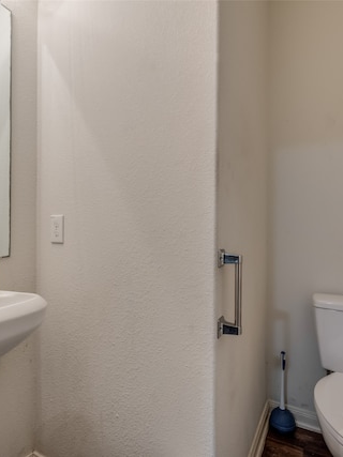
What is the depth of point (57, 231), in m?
1.055
